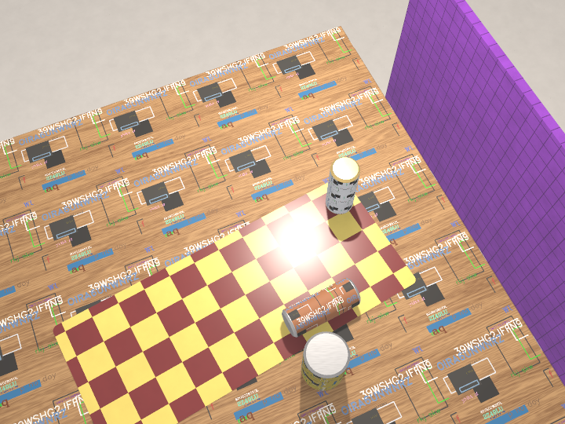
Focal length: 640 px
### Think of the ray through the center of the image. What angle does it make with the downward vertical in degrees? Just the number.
26

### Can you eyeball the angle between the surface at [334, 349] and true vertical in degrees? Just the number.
90

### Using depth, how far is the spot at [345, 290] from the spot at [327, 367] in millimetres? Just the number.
160

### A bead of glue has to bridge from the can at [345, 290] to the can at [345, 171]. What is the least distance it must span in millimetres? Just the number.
139

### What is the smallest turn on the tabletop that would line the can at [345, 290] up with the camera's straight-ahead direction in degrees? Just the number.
61

